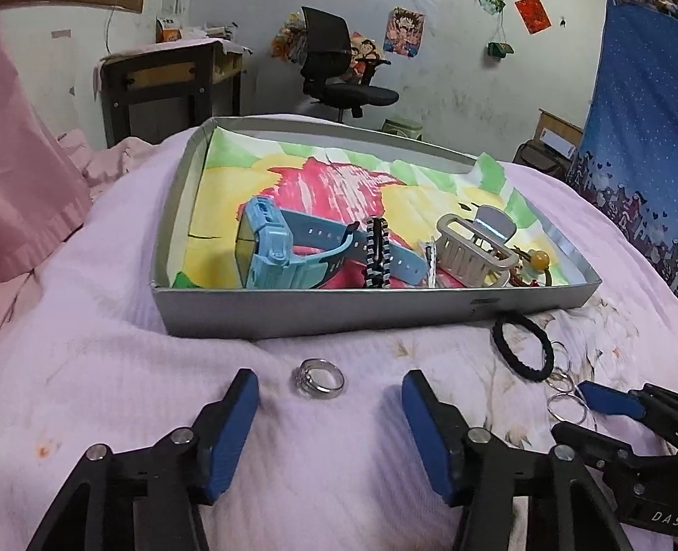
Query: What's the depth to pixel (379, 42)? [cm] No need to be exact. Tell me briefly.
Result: The range from the camera to pixel (379, 42) is 165 cm.
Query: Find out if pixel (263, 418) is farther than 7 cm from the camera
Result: yes
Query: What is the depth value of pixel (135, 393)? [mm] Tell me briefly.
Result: From the lens, pixel (135, 393) is about 90 mm away.
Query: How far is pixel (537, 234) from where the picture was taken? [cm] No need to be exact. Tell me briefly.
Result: The distance from the camera to pixel (537, 234) is 30 cm.
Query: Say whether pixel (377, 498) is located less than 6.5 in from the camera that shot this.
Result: yes
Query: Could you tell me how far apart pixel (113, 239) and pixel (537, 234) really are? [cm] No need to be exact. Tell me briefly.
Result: Measured point to point, pixel (113, 239) and pixel (537, 234) are 40 cm apart.
